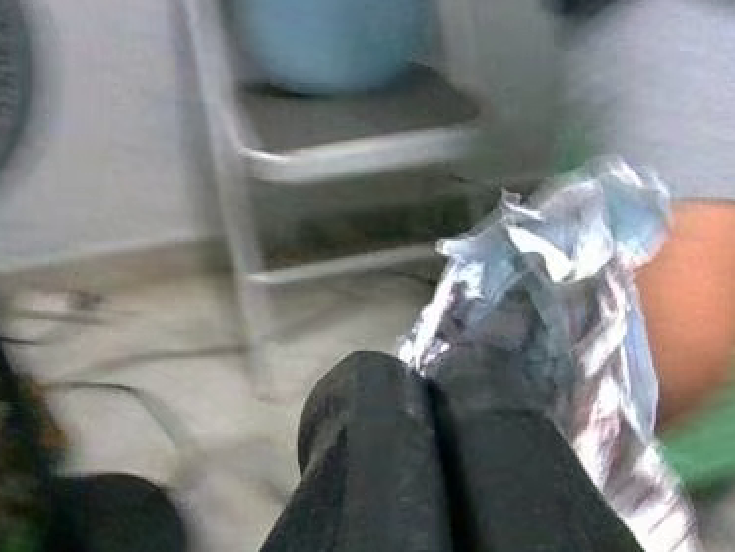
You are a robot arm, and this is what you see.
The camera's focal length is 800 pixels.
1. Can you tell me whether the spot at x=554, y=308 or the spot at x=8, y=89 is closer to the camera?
The spot at x=554, y=308
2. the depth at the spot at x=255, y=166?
105.2 centimetres
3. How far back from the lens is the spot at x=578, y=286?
10.9 centimetres
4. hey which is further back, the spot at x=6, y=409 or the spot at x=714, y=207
The spot at x=6, y=409
